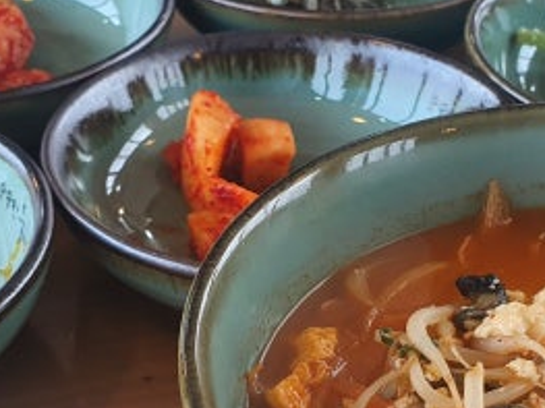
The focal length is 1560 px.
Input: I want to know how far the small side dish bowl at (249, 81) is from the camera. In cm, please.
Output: approximately 42.6 cm
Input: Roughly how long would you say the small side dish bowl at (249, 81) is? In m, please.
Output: approximately 0.108 m
